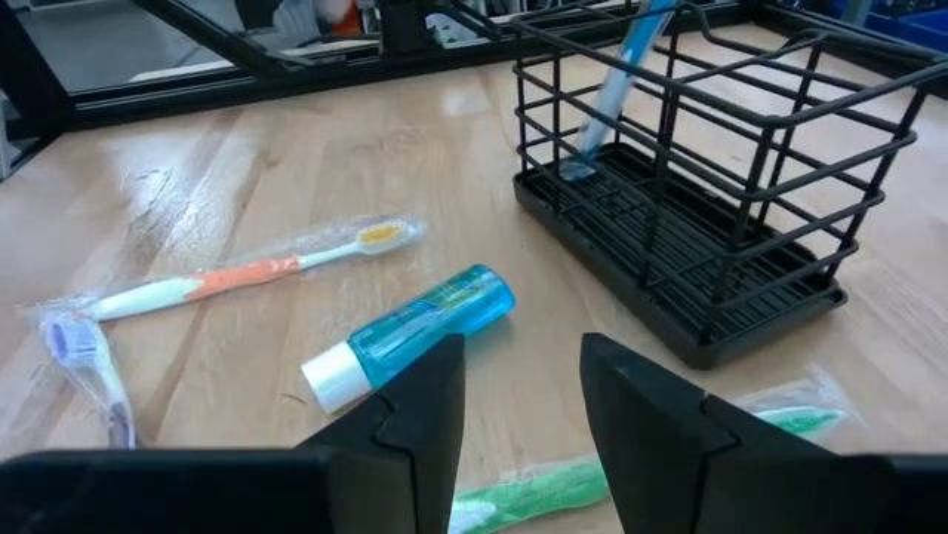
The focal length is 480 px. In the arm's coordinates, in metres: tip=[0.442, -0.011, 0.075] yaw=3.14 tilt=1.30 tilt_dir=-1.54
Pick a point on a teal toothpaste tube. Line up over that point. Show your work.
Teal toothpaste tube: pixel (415, 334)
Where the gripper would land: (537, 501)
Gap right in the image: about -0.041 m
Gap up in the image: about 0.061 m
Image right, in the arm's axes = (cos(yaw), sin(yaw)) = (cos(3.14), sin(3.14)) = (-1.000, 0.002)
Image up, in the arm's axes = (-sin(yaw), cos(yaw)) = (-0.002, -1.000)
Move = gap right * image right + gap up * image up = -0.041 * (-1.000, 0.002) + 0.061 * (-0.002, -1.000) = (0.041, -0.061) m
New position = tip + move = (0.442, -0.011) + (0.041, -0.061) = (0.483, -0.072) m
Length of the move = sqrt(0.041^2 + (-0.061)^2) = 0.073 m
Lined up already (within 0.02 m)? 0.073 >= 0.02, so no
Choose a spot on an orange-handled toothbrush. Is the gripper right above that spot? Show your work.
Orange-handled toothbrush: pixel (252, 275)
Where the gripper would land: (537, 501)
Gap right in the image: about -0.140 m
Gap up in the image: about 0.127 m
Image right, in the arm's axes = (cos(yaw), sin(yaw)) = (cos(3.14), sin(3.14)) = (-1.000, 0.002)
Image up, in the arm's axes = (-sin(yaw), cos(yaw)) = (-0.002, -1.000)
Move = gap right * image right + gap up * image up = -0.140 * (-1.000, 0.002) + 0.127 * (-0.002, -1.000) = (0.140, -0.127) m
New position = tip + move = (0.442, -0.011) + (0.140, -0.127) = (0.582, -0.138) m
Length of the move = sqrt(0.140^2 + (-0.127)^2) = 0.189 m
Lined up (within 0.02 m)? 0.189 >= 0.02, so no
